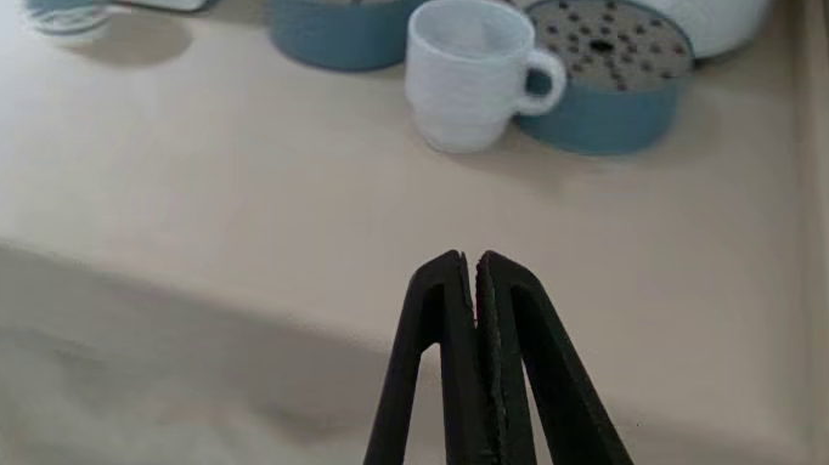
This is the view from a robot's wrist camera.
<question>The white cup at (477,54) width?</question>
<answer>8.5 centimeters</answer>
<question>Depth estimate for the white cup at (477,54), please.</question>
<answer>50.0 centimeters</answer>
